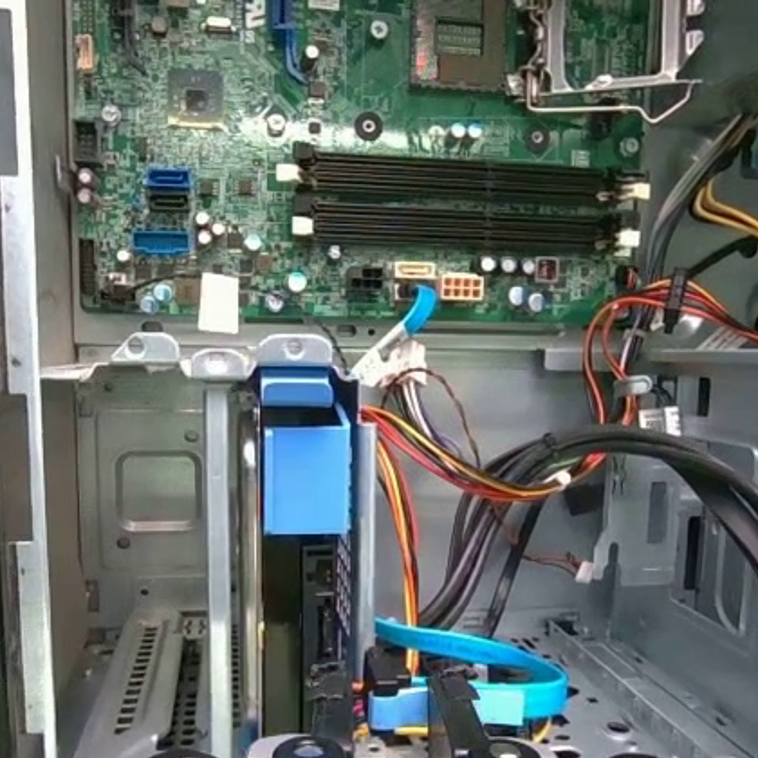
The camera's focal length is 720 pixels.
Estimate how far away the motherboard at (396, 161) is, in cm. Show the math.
Real span ≈ 24.7 cm
Edges: (71, 157), (637, 164)
Span in pixels = √((637 − 71)² + (164 − 157)²) = 566 px
Depth = focal length × real span ÷ span in pixels = 720 × 24.7 ÷ 566 = 31.4 cm
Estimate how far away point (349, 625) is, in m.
0.188
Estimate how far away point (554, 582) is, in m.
0.361
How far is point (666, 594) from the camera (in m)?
0.308
